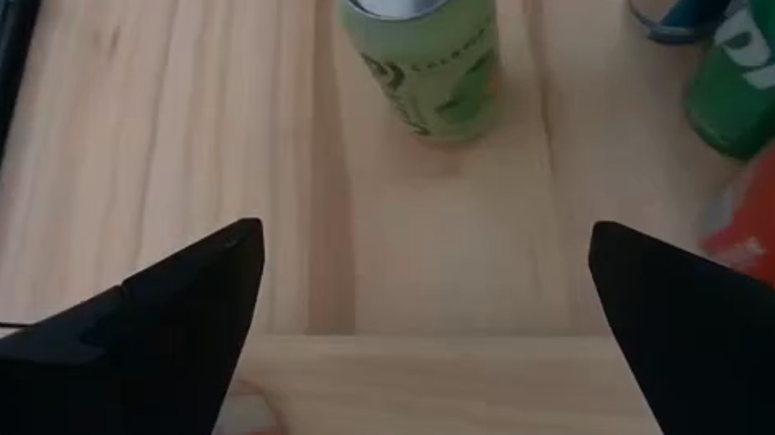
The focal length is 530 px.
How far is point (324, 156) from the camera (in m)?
0.322
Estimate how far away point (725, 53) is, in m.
0.212
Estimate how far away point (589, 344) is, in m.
0.215
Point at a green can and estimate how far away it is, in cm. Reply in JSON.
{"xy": [416, 8], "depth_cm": 19.5}
